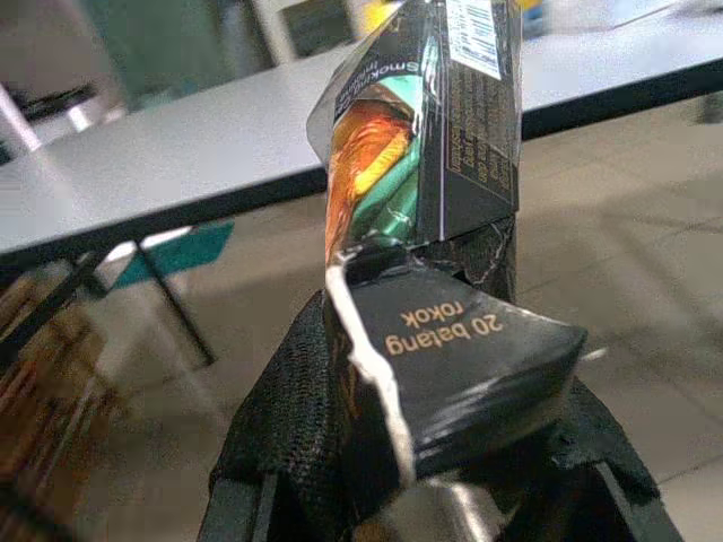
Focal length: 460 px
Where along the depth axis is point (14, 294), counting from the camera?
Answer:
94.4 centimetres
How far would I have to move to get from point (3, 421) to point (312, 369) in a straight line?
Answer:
111.5 centimetres
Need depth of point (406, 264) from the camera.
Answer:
6.3 centimetres
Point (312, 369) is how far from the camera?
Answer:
6.4 centimetres
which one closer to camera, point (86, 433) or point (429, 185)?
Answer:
point (429, 185)
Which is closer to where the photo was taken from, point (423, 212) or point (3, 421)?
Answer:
point (423, 212)
